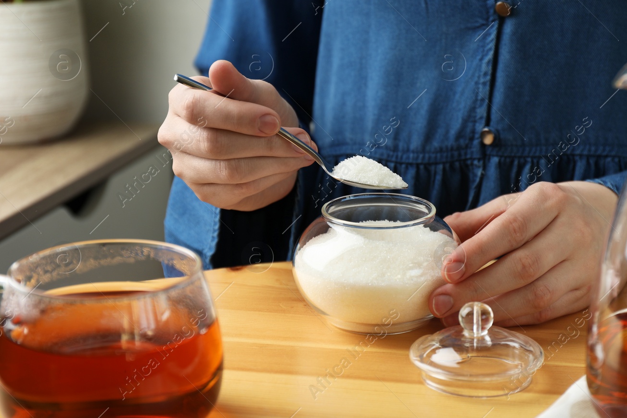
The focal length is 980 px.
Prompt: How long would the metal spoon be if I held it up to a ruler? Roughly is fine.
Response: Roughly 148 mm.

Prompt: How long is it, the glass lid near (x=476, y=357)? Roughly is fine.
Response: 66 mm, roughly.

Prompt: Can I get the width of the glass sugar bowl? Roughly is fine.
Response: It's about 88 mm across.

